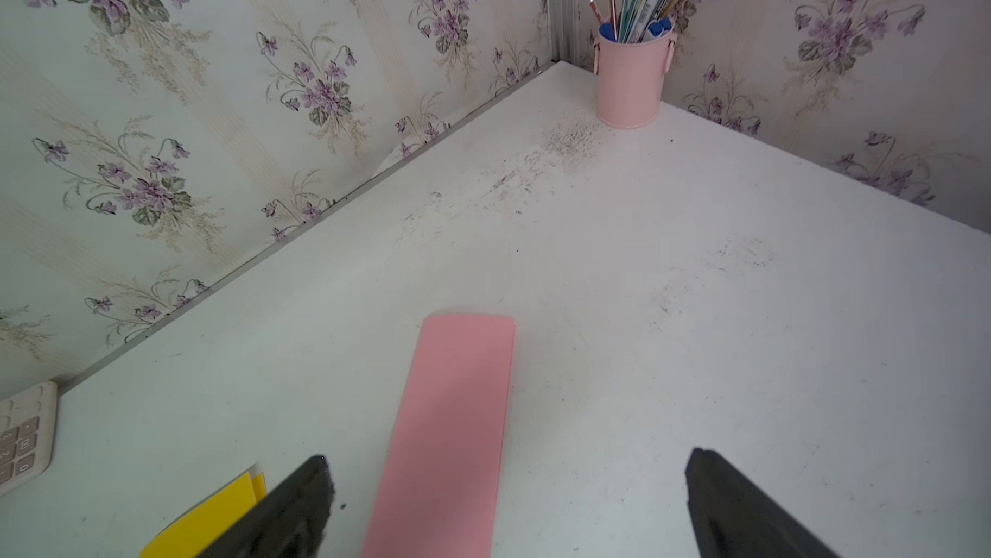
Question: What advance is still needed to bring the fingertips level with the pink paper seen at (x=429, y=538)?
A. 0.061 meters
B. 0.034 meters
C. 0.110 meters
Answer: C

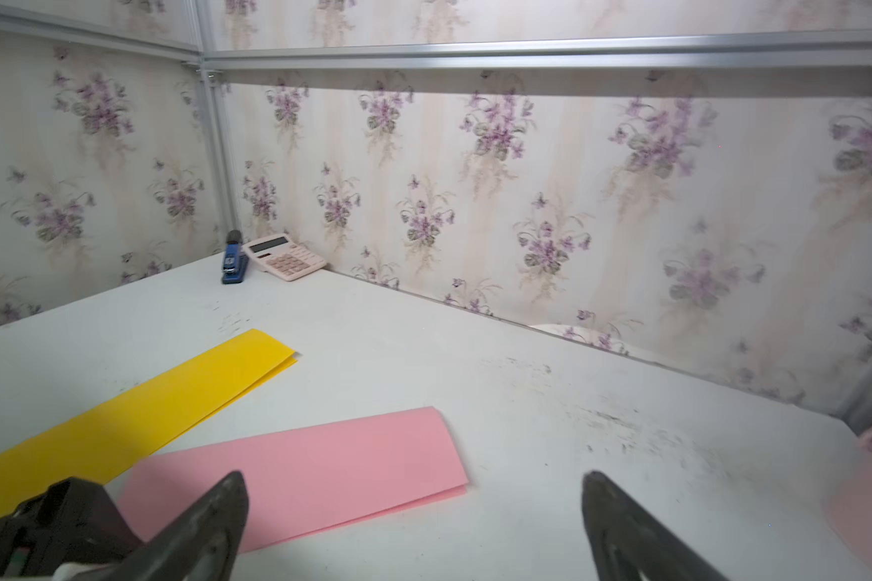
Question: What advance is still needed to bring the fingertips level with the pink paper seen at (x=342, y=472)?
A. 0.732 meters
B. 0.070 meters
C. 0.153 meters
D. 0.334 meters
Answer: C

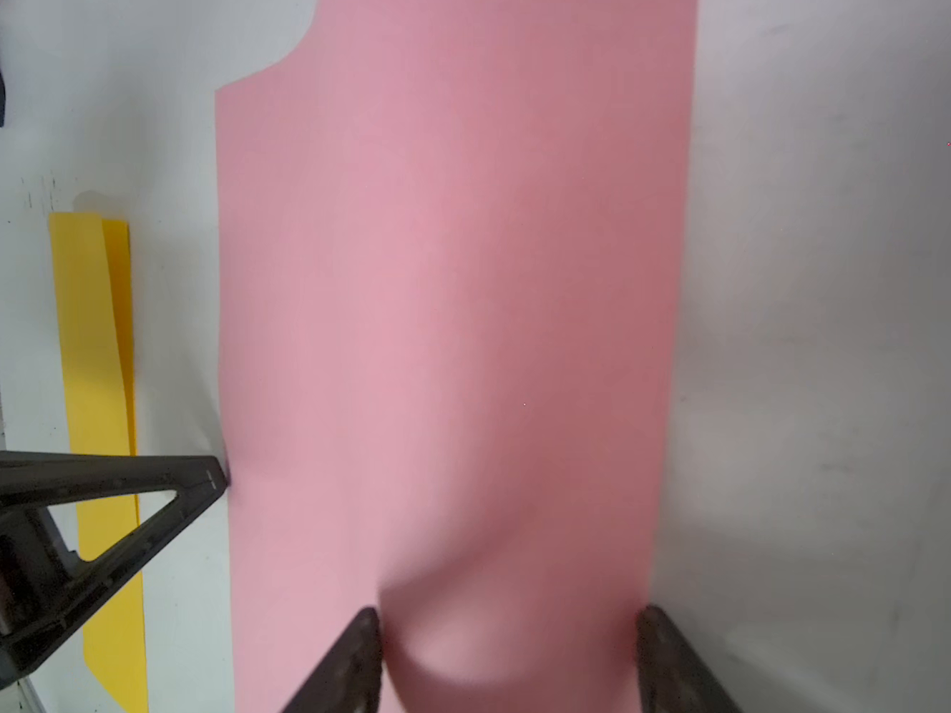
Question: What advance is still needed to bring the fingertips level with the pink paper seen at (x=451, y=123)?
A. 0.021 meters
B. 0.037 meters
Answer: B

